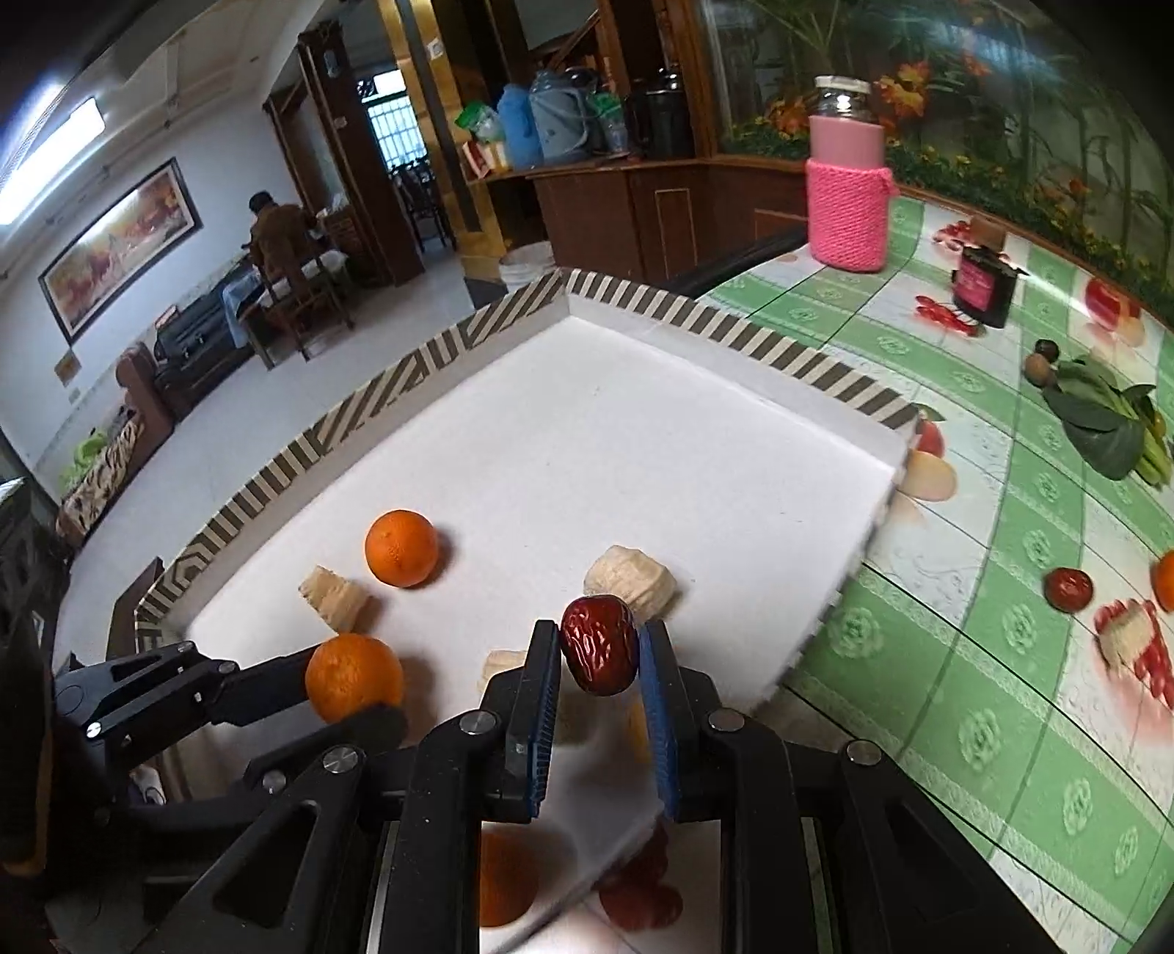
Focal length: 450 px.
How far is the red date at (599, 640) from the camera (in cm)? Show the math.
True size ≈ 2.7 cm
Edge pixels: (594, 595), (605, 695)
Size in pixels = √((605 - 594)² + (695 - 595)²) = 101 px
Depth = focal length × true size / size in pixels = 450 × 2.7 / 101 = 12.0 cm
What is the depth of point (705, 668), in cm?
13.8
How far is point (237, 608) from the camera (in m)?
0.180
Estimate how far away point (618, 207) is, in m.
1.124
